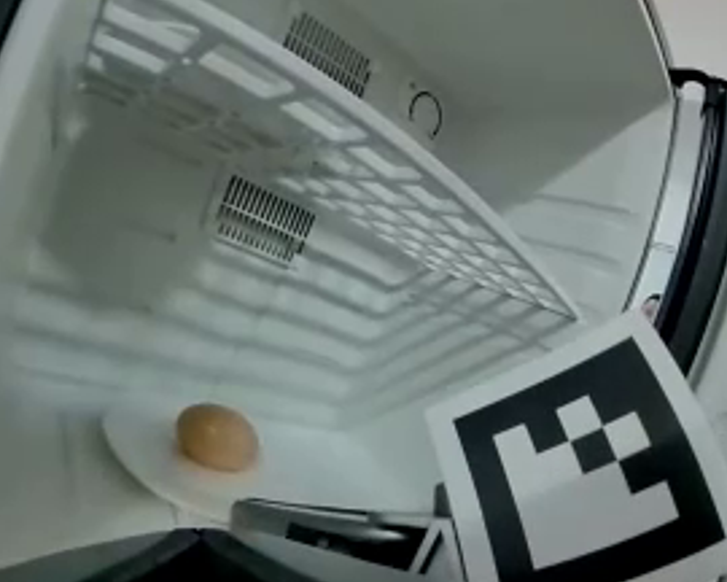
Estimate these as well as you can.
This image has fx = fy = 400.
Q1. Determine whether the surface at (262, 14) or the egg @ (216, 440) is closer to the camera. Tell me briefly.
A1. The egg @ (216, 440) is closer.

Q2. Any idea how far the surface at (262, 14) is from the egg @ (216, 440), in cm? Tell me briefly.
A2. Roughly 31.1 cm in a straight line.

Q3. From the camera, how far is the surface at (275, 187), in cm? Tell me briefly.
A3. Roughly 32.1 cm.

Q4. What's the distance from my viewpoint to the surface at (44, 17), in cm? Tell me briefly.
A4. About 5.3 cm.

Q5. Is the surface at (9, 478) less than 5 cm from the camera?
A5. No.

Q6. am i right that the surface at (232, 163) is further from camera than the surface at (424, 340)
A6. No.

